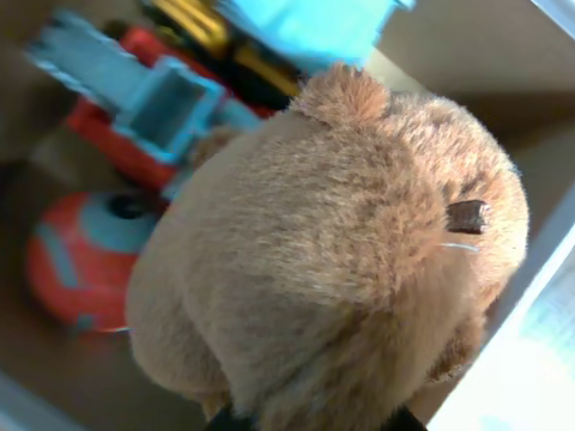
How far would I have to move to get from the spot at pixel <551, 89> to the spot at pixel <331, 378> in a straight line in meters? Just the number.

0.147

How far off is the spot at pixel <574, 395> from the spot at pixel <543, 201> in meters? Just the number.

0.150

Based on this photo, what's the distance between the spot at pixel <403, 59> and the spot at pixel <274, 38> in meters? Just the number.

0.085

